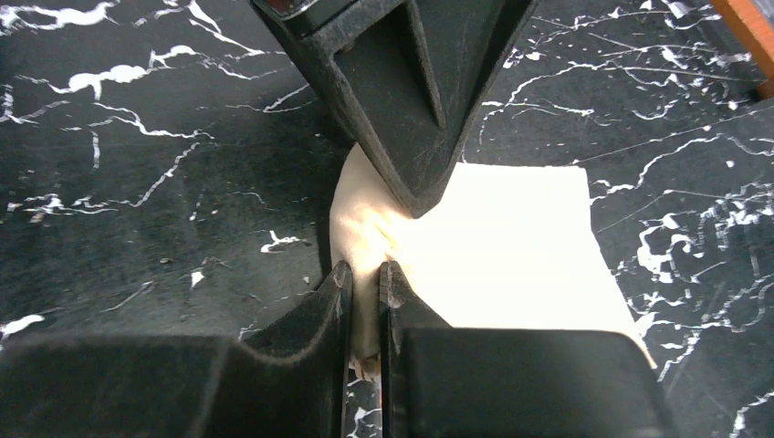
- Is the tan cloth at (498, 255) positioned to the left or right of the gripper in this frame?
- Right, as far as I can tell.
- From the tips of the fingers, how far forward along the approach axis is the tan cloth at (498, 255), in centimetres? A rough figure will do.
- 2cm ahead.
